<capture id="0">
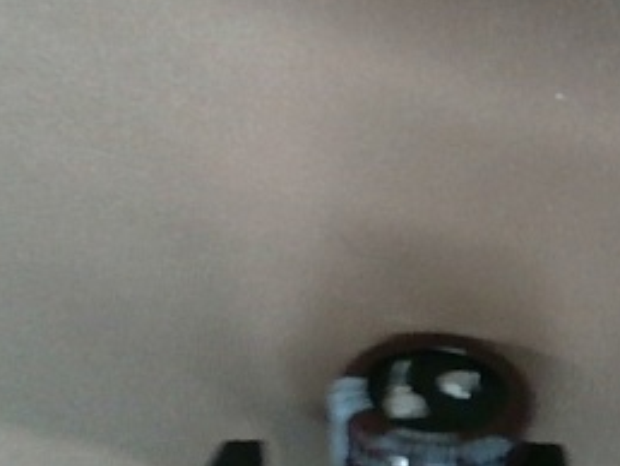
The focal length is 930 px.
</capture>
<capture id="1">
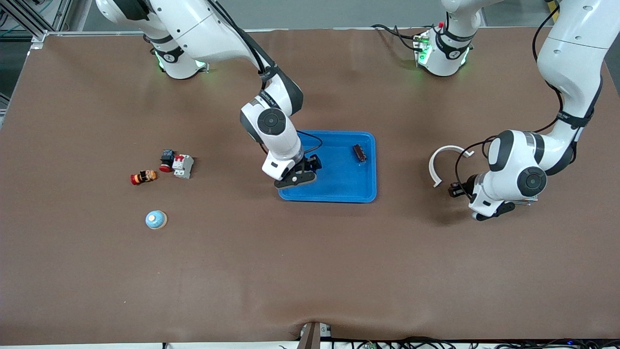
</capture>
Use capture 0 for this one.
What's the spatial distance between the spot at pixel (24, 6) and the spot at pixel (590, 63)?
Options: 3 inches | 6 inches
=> 3 inches
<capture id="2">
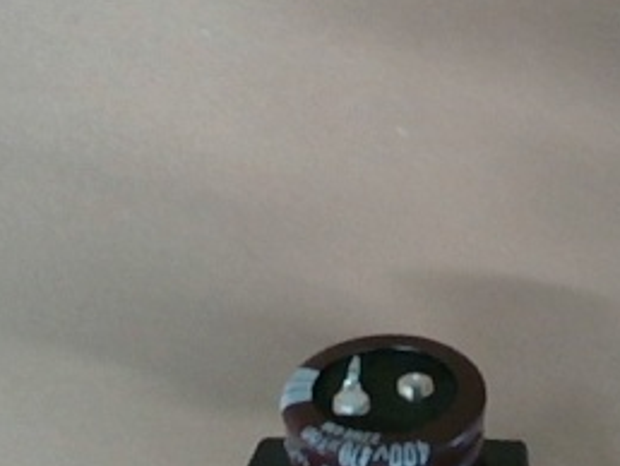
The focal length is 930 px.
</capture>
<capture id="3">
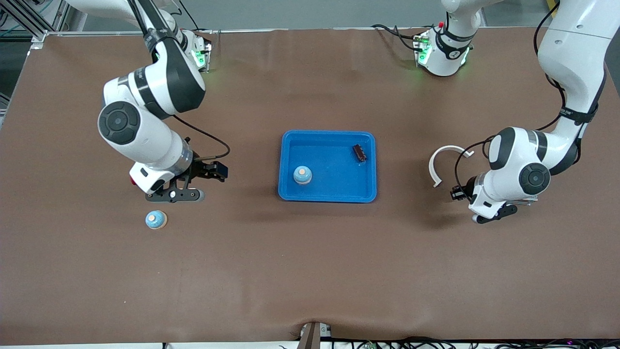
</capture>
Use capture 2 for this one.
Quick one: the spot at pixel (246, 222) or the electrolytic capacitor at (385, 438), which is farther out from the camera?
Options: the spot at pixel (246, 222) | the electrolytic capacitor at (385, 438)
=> the spot at pixel (246, 222)
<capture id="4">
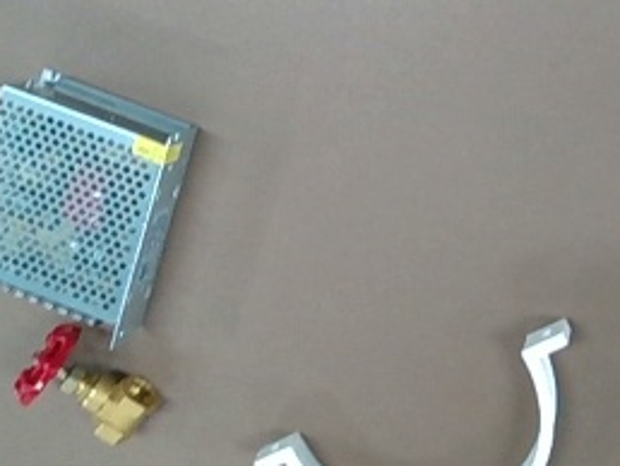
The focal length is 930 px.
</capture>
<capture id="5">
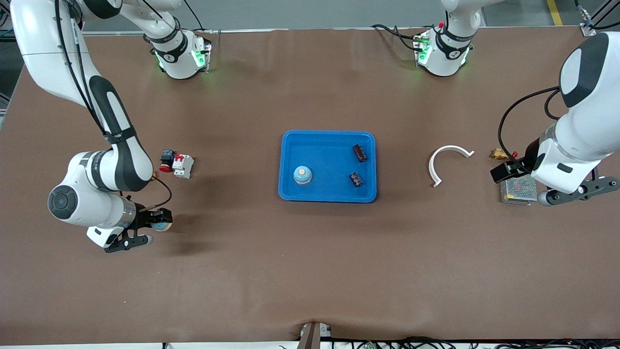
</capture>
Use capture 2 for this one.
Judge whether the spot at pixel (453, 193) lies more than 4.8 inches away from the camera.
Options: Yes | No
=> Yes
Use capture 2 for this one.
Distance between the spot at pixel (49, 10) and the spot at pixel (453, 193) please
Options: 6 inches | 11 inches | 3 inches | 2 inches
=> 3 inches
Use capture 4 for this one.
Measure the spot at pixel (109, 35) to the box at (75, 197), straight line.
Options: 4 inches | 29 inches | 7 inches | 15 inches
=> 4 inches
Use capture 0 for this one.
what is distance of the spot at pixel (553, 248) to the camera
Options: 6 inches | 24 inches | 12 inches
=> 6 inches
